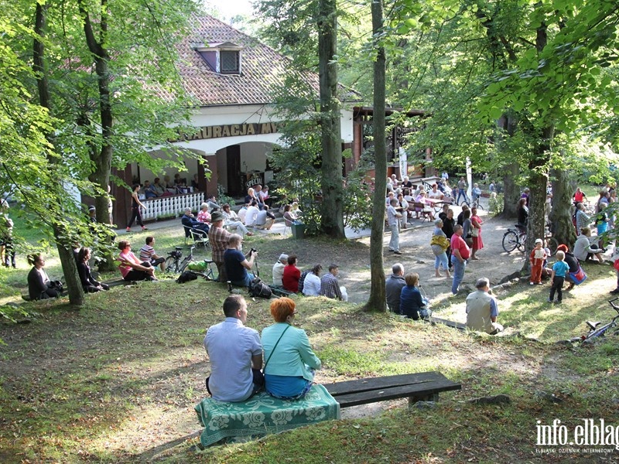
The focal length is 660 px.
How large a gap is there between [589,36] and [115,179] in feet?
39.0

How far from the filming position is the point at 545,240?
1871 centimetres

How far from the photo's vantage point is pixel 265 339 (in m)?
6.09

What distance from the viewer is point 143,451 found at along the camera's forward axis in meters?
6.20

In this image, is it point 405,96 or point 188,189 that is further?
point 188,189

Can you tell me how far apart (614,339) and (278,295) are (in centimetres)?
591

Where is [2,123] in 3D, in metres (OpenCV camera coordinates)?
(-3.20, -1.14, 6.91)

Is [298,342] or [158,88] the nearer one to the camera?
[298,342]

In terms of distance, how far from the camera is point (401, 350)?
939 centimetres

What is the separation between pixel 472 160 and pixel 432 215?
340 inches

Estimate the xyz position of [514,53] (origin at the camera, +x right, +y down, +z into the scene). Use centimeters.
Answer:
(481, -418, 1547)

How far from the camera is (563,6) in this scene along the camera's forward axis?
609 centimetres

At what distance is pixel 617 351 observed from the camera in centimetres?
907

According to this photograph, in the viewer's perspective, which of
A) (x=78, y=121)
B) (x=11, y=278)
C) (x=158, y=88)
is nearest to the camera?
(x=78, y=121)

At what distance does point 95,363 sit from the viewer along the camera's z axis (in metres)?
8.70

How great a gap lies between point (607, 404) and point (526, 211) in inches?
607

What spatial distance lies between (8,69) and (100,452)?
520cm

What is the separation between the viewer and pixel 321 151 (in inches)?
848

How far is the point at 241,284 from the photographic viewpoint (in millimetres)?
12759

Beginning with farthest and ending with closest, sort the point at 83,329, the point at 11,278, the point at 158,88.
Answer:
the point at 158,88
the point at 11,278
the point at 83,329

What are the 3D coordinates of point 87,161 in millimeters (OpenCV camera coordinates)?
(-4144, -1324, 12364)

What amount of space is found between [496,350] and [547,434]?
406 cm
